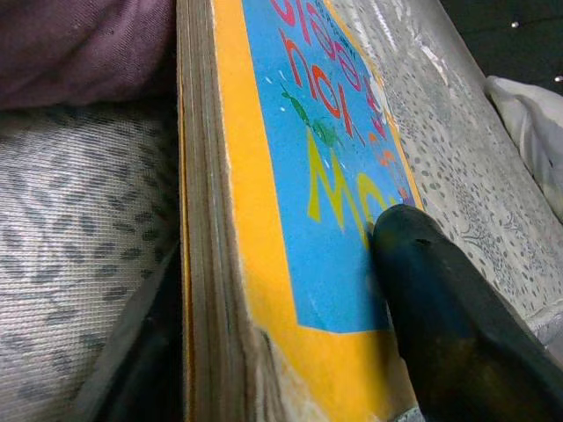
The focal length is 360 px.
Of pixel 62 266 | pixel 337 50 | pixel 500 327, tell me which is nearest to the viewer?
pixel 500 327

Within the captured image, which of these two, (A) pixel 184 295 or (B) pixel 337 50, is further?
(B) pixel 337 50

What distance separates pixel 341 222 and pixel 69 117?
0.08 metres

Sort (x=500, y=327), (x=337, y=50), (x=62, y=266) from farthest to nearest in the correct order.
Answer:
(x=337, y=50) > (x=62, y=266) > (x=500, y=327)

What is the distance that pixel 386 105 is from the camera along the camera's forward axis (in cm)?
23.9

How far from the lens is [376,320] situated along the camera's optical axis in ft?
0.28

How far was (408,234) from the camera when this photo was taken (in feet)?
0.28

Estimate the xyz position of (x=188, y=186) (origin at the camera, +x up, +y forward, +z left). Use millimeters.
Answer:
(5, 72, 19)

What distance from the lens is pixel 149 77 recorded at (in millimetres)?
100

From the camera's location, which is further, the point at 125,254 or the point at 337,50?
the point at 337,50

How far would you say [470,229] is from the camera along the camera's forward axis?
260 millimetres

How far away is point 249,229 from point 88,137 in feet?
0.22

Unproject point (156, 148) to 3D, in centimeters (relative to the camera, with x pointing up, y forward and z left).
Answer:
(2.0, 11.5, 4.1)

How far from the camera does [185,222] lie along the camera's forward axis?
7.1 centimetres

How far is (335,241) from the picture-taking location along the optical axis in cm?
8.6

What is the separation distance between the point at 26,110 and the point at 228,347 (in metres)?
0.08

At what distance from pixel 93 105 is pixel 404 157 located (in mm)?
164

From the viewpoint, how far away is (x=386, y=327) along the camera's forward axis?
8.7 cm

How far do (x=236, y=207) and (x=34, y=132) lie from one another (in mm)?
65

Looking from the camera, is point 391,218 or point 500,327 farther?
point 391,218

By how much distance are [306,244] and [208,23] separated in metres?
0.06

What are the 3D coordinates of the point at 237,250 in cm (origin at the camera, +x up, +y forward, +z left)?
(-0.7, 6.1, 0.8)

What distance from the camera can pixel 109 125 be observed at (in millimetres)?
108
